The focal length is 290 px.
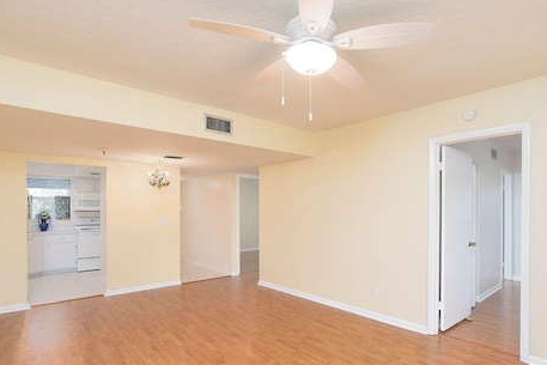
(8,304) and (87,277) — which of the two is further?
(87,277)

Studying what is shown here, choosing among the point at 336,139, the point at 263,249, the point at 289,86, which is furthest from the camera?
the point at 263,249

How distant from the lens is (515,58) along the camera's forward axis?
213 centimetres

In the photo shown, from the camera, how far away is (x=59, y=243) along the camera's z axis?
700cm

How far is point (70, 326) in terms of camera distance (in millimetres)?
3829

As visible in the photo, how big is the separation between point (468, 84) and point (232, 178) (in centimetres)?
487

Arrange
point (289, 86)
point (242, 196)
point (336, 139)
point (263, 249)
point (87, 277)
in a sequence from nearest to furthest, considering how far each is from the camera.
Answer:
1. point (289, 86)
2. point (336, 139)
3. point (263, 249)
4. point (87, 277)
5. point (242, 196)

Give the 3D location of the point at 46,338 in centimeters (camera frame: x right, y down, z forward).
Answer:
(-249, 176, 349)

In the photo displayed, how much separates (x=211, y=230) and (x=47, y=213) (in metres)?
3.52

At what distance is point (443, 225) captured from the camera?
3.07m

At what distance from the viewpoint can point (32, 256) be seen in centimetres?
666

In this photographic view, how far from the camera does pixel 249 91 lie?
3012mm

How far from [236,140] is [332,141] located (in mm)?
1439

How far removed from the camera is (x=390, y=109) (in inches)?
133

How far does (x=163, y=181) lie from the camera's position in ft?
17.9

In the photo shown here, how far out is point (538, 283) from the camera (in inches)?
89.7

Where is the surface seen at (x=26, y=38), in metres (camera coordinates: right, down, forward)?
(-1.61, -0.94, 2.33)

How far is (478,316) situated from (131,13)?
4.73 meters

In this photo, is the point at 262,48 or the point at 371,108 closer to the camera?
the point at 262,48

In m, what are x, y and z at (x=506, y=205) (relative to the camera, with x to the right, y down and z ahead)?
(4.76, 0.46, 5.35)

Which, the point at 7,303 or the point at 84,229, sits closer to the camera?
the point at 7,303

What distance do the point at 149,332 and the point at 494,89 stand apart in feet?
14.9

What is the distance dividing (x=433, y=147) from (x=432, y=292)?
163 centimetres
